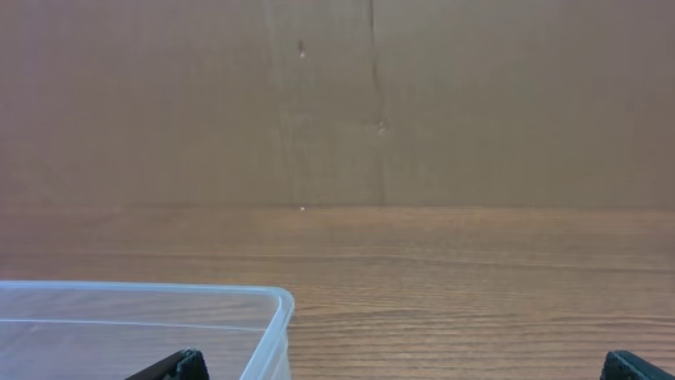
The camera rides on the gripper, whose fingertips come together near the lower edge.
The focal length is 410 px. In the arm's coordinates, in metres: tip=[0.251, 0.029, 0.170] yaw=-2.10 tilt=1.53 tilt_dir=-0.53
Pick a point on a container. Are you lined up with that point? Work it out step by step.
Container: pixel (83, 333)
Spot straight below the gripper: below the picture
Error right in the picture ≈ -0.251 m
Error up in the picture ≈ 0.173 m
Picture right, in the arm's axes = (cos(yaw), sin(yaw)) = (cos(-2.10), sin(-2.10)) = (-0.505, -0.863)
Picture up, in the arm's axes = (-sin(yaw), cos(yaw)) = (0.863, -0.505)
Move = error right × picture right + error up × picture up = -0.251 × (-0.505, -0.863) + 0.173 × (0.863, -0.505) = (0.276, 0.129) m
Target = tip + move = (0.251, 0.029) + (0.276, 0.129) = (0.527, 0.158) m
Distance to move = √(0.276² + 0.129²) = 0.305 m
Lined up (within 0.02 m)? 0.305 ≥ 0.02, so no
